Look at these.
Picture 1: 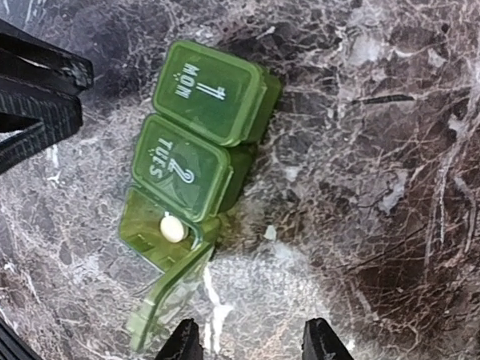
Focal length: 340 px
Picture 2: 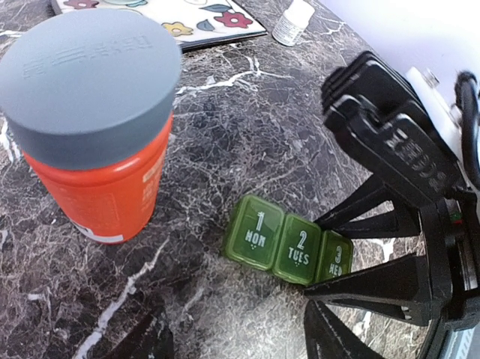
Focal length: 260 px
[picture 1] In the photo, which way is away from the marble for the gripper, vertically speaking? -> down
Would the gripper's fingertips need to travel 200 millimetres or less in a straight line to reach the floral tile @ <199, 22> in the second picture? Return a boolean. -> false
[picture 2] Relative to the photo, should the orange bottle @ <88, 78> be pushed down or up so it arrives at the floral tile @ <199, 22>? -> up
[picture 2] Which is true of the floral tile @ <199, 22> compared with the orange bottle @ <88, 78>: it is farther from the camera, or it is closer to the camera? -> farther
